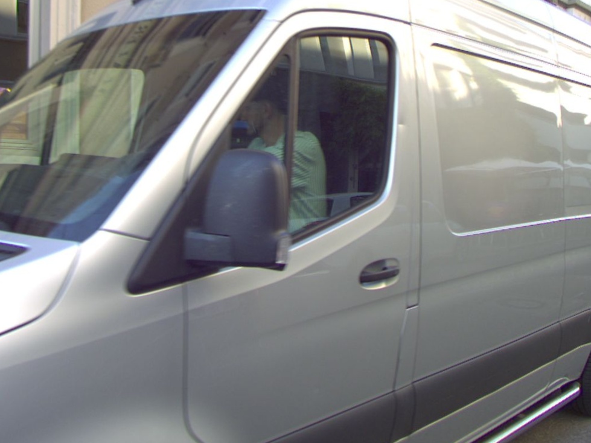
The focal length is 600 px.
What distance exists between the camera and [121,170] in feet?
5.23

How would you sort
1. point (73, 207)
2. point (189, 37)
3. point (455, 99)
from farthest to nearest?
point (455, 99) > point (189, 37) > point (73, 207)

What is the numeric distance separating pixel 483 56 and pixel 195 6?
4.89 feet

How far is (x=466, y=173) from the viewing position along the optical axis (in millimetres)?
2692

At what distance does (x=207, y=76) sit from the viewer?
1.67m

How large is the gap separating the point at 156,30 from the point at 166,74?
33 cm

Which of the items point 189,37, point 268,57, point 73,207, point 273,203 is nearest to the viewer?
point 73,207

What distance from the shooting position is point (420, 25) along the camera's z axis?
2473 mm

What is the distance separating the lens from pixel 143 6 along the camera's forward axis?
2328mm

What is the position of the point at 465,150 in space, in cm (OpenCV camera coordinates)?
(74, -30, 272)

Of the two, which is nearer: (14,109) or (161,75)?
(161,75)

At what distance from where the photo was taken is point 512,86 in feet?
9.96

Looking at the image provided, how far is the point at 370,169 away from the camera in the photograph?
242cm

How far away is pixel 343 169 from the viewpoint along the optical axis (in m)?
2.45

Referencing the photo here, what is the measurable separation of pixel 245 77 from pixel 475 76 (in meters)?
1.43

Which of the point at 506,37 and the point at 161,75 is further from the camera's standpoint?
the point at 506,37

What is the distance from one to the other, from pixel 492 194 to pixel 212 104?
65.4 inches

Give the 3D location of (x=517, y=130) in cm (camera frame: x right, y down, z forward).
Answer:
(110, -44, 311)

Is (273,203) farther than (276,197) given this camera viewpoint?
No

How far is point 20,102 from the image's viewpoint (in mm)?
2962

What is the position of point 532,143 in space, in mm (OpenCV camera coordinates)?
(1215, -390, 3227)

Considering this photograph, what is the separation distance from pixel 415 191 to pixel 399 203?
253mm

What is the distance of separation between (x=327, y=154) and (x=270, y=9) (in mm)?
662
